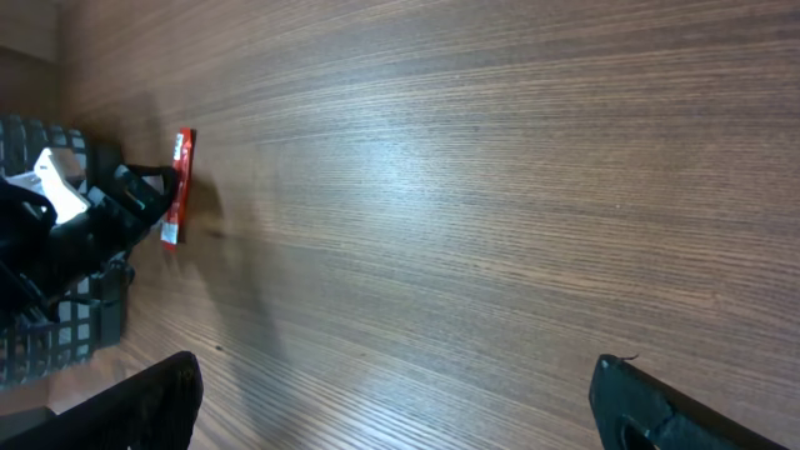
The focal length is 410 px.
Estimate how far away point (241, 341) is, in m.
0.452
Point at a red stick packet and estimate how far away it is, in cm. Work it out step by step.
Pixel: (184, 139)
Edges: (169, 249), (188, 128)
Span in pixels = sqrt((188 - 169)^2 + (249 - 128)^2) = 122 px
Actual span: about 16.2 cm
Distance from the camera = focal length * actual span / span in pixels = 410 * 16.2 / 122 = 54.4 cm
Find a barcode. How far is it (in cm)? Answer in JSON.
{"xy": [170, 226], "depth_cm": 52.3}
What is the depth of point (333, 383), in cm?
37.7
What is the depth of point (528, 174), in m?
0.276
